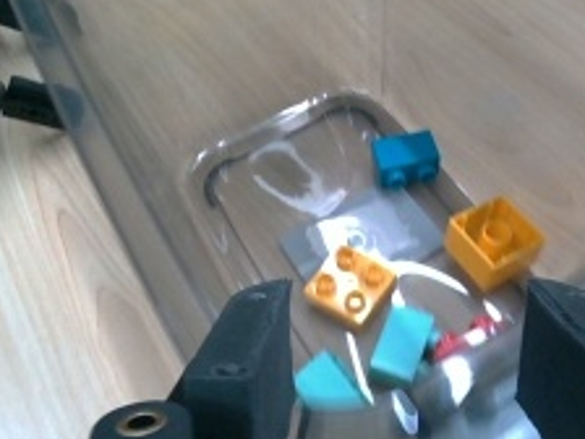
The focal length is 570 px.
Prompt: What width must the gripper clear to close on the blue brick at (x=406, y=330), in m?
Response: 0.02 m

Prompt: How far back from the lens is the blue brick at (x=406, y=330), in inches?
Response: 10 in

